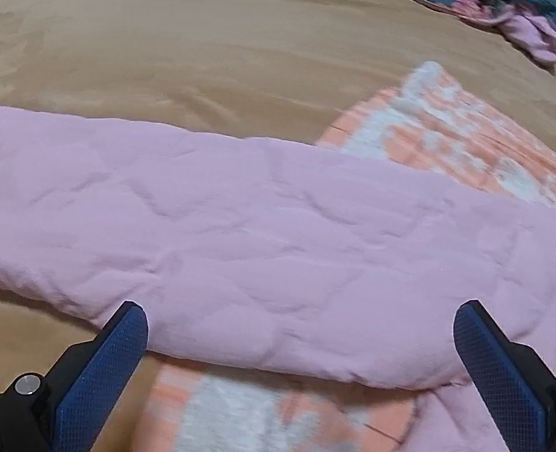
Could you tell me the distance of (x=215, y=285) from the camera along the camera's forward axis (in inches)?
7.62

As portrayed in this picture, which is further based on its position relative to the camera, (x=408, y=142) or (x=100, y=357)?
(x=408, y=142)

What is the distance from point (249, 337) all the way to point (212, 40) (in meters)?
0.36

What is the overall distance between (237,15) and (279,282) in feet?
1.39

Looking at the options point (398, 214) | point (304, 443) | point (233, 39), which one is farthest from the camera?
point (233, 39)

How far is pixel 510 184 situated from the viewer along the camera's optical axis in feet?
1.16

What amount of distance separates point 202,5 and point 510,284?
20.19 inches

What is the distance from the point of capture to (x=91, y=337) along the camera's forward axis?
195 mm

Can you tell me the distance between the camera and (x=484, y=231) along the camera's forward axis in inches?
10.23

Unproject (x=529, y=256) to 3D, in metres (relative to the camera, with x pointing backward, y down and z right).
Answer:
(-0.260, 0.029, 0.206)

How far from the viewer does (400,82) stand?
0.44m

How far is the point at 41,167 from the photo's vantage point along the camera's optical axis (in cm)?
21.9

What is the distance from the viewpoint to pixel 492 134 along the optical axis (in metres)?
0.41

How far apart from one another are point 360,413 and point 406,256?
9.8cm

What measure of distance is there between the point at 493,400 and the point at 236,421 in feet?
0.45

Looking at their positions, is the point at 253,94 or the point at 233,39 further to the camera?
the point at 233,39

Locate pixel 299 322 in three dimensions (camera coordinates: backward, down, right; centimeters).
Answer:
(-18.2, 4.8, 1.0)

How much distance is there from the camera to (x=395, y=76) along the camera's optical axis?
44.6cm

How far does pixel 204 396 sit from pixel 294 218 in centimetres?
11.7

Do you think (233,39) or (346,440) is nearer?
(346,440)

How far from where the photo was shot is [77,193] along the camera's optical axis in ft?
0.70

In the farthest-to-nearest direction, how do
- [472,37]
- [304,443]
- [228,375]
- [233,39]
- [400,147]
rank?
[472,37]
[233,39]
[400,147]
[228,375]
[304,443]

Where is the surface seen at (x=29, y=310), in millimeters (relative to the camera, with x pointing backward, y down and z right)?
(-192, 54, -153)
